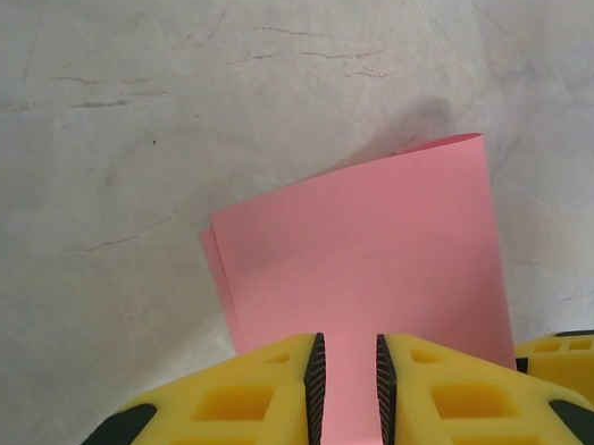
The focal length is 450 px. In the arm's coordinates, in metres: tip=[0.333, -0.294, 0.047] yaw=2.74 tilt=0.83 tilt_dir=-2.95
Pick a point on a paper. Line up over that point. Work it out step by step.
Paper: at (357, 253)
Where the gripper would land: (276, 324)
Gap right in the image ≈ 0.027 m
Gap up in the image ≈ 0.015 m
Image right, in the arm's axes = (cos(yaw), sin(yaw)) = (cos(2.74), sin(2.74)) = (-0.920, 0.391)
Image up, in the arm's axes = (-sin(yaw), cos(yaw)) = (-0.391, -0.920)
Move = gap right * image right + gap up * image up = 0.027 * (-0.920, 0.391) + 0.015 * (-0.391, -0.920) = (-0.031, -0.003) m
Target = tip + move = (0.333, -0.294) + (-0.031, -0.003) = (0.302, -0.297) m
Distance to move = sqrt((-0.031)^2 + (-0.003)^2) = 0.031 m
Lined up before moving (within 0.02 m)? 0.031 >= 0.02, so no
